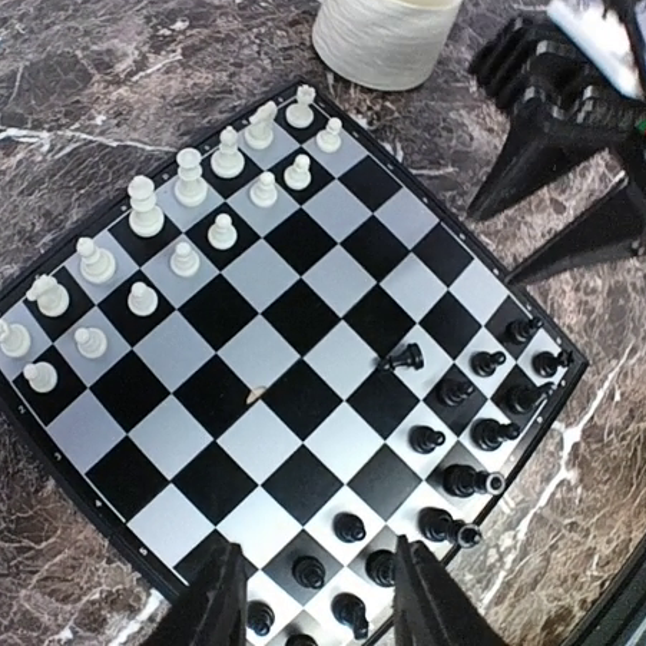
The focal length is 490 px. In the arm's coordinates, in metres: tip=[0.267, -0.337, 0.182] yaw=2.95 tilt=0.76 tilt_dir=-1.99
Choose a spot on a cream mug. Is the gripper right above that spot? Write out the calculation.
Cream mug: at (386, 16)
Spot straight below the gripper: (255, 505)
Offset right in the picture ~ 0.070 m
Offset up in the picture ~ 0.289 m
Picture right, in the arm's axes = (cos(yaw), sin(yaw)) = (cos(2.95), sin(2.95)) = (-0.982, 0.190)
Picture up, in the arm's axes = (-sin(yaw), cos(yaw)) = (-0.190, -0.982)
Move = offset right * picture right + offset up * picture up = 0.070 * (-0.982, 0.190) + 0.289 * (-0.190, -0.982) = (-0.124, -0.270) m
Target = tip + move = (0.267, -0.337) + (-0.124, -0.270) = (0.143, -0.607) m
Distance to move = sqrt((-0.124)**2 + (-0.270)**2) = 0.297 m
Lined up (within 0.02 m)? 0.297 >= 0.02, so no
